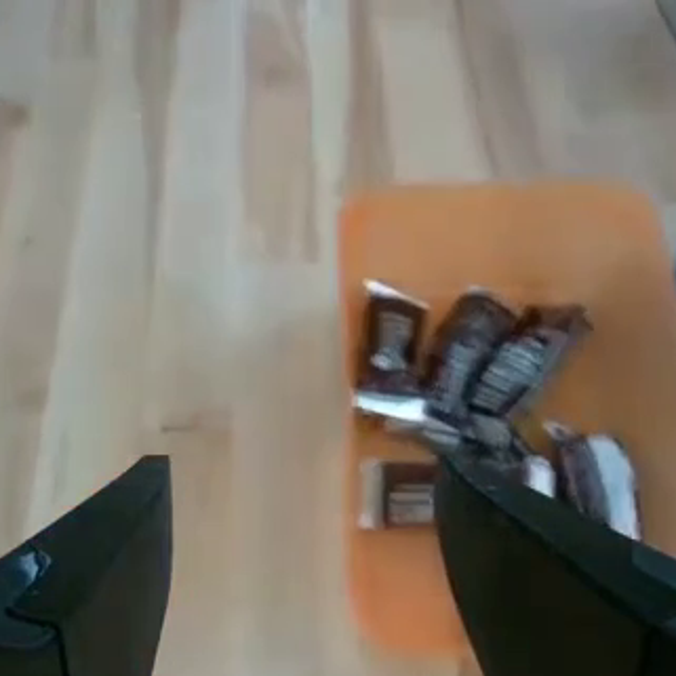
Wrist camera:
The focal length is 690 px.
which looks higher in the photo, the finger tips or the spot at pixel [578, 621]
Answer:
the finger tips
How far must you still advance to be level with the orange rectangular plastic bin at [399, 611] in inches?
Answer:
4.9 inches
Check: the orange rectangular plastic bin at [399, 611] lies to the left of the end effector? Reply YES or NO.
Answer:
NO
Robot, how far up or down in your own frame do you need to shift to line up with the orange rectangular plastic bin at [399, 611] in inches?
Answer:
4.9 inches down
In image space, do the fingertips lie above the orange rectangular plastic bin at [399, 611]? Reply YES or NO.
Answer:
YES
